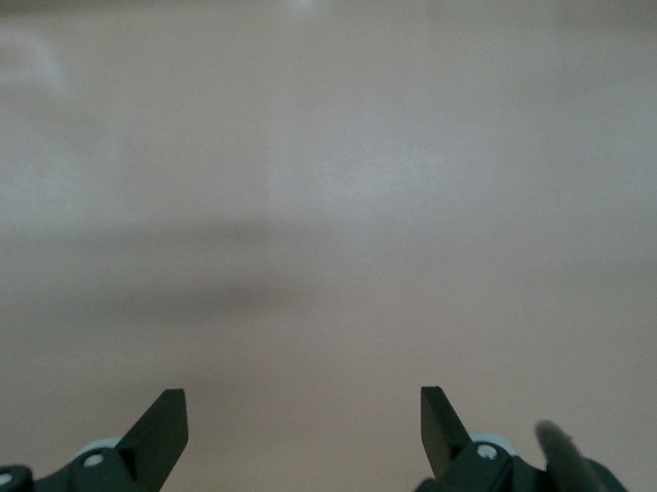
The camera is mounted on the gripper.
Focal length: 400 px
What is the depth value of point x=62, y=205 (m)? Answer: 0.564 m.
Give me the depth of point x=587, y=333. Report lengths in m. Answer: 0.619 m.
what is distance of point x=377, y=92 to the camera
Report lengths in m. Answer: 0.567 m.
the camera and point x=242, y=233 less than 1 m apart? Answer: Yes.
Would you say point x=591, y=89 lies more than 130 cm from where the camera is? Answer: No.
